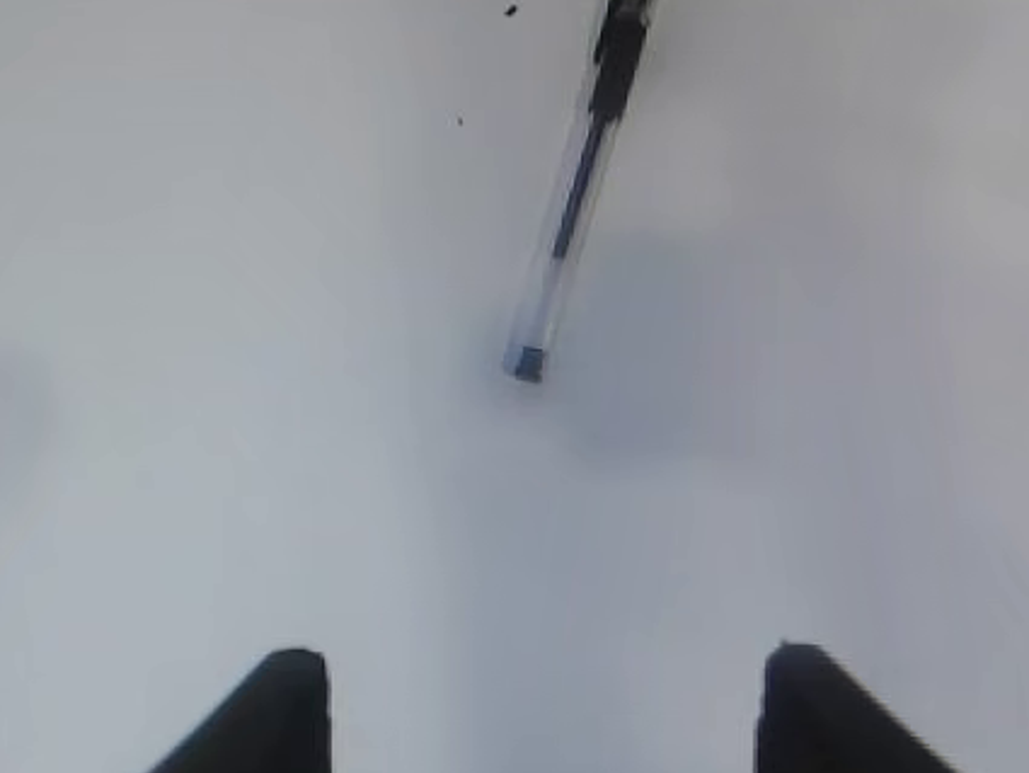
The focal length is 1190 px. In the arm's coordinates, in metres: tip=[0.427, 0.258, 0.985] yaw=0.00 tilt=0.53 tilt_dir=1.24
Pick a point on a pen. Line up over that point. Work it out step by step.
Pen: pixel (628, 15)
Where the gripper would land: (388, 633)
Error right in the picture ~ 0.066 m
Error up in the picture ~ 0.181 m
Picture right, in the arm's axes = (cos(yaw), sin(yaw)) = (cos(0.00), sin(0.00)) = (1.000, 0.000)
Picture up, in the arm's axes = (-sin(yaw), cos(yaw)) = (0.000, 1.000)
Move = error right * picture right + error up * picture up = 0.066 * (1.000, 0.000) + 0.181 * (0.000, 1.000) = (0.066, 0.181) m
New position = tip + move = (0.427, 0.258) + (0.066, 0.181) = (0.493, 0.439) m
Distance to move = sqrt(0.066**2 + 0.181**2) = 0.193 m
Lined up to begin with (within 0.02 m)? 0.193 >= 0.02, so no
